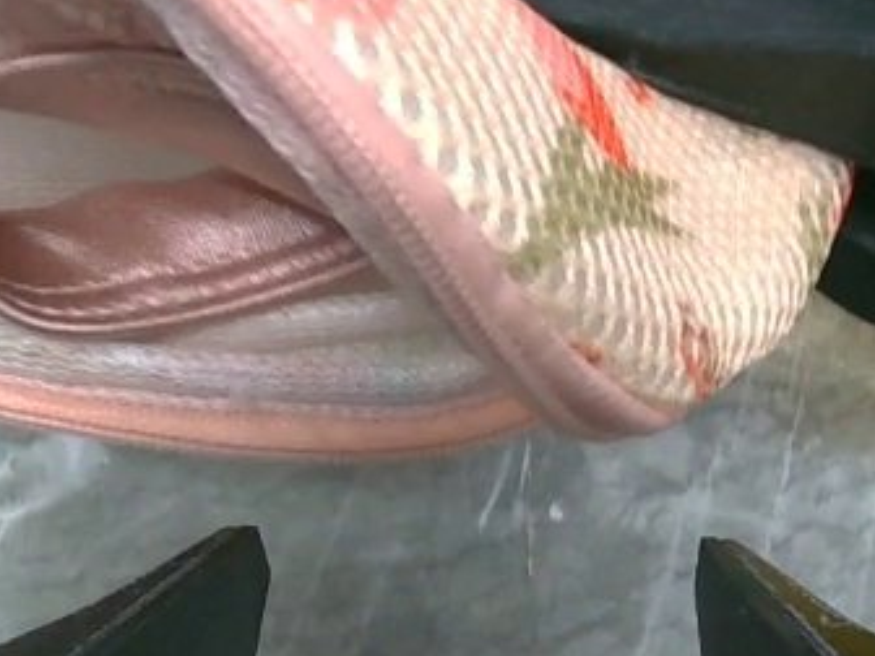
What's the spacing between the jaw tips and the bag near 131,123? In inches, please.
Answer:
3.1
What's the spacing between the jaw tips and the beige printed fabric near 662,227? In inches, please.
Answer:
2.4
